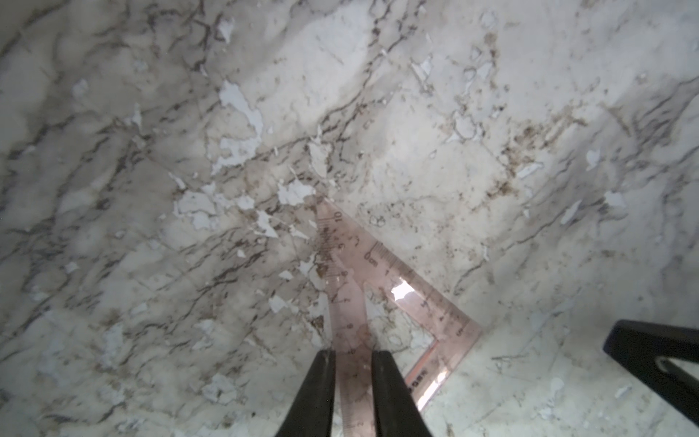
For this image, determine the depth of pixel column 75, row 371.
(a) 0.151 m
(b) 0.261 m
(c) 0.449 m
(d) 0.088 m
d
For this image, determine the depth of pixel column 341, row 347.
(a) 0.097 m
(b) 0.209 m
a
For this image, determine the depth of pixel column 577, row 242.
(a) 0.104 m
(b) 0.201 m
a
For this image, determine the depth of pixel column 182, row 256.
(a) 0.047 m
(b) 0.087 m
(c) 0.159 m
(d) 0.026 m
b
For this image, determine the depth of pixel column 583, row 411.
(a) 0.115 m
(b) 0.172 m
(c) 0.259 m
a
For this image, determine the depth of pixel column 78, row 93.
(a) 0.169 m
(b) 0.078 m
b
